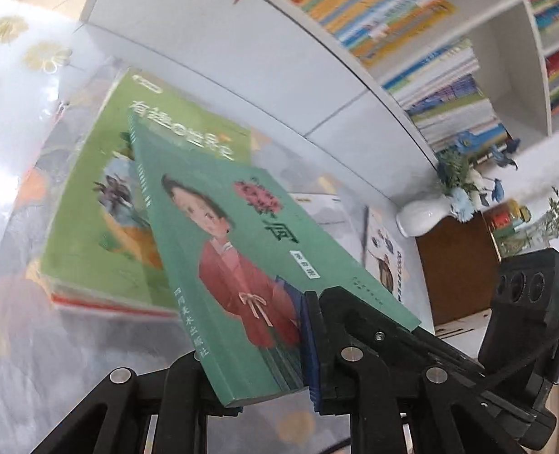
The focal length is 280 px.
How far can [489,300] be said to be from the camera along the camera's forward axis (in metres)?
0.581

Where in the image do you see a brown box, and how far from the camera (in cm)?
(456, 270), 69.0 cm

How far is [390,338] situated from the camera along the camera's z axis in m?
0.113

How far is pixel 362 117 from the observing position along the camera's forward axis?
1.698 ft

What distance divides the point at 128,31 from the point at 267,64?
238 mm

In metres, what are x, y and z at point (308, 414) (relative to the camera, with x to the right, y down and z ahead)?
(0.034, 0.215, 0.269)

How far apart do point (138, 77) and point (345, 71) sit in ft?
1.134

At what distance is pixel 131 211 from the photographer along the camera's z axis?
0.539 ft

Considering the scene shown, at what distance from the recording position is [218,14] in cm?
31.5

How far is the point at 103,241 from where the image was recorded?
5.59 inches

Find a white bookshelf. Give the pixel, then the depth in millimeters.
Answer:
(280, 76), 429 millimeters

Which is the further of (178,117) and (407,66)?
(407,66)

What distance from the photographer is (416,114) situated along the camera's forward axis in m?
0.579

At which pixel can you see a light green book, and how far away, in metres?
(98, 208), 0.147 metres

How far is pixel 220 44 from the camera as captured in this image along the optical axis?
36.2 cm

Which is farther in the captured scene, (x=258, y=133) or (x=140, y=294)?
(x=258, y=133)

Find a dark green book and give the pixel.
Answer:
(234,253)

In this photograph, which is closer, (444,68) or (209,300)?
(209,300)

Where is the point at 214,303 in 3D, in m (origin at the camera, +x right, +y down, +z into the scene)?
(-0.025, 0.029, 0.103)

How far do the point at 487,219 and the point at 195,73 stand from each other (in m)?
1.058

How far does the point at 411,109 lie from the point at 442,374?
65.0 cm
